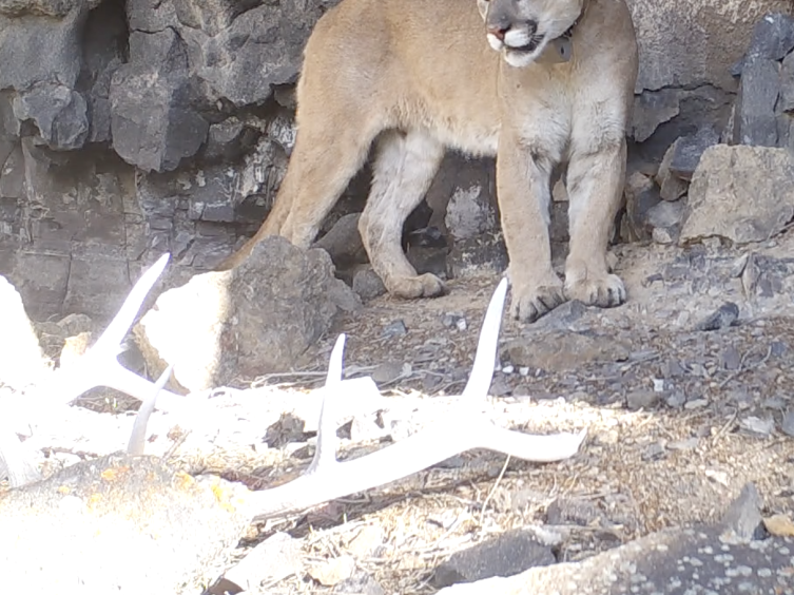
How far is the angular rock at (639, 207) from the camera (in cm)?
494.1
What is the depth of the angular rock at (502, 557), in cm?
230.7
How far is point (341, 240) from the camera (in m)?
5.88
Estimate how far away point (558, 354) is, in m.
3.70
